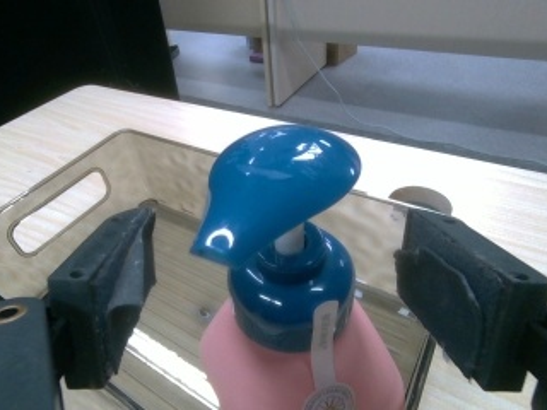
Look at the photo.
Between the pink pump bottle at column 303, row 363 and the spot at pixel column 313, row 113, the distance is 1.78 m.
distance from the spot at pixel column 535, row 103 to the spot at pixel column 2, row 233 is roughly 2.07 m
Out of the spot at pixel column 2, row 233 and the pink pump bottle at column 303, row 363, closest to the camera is the pink pump bottle at column 303, row 363.
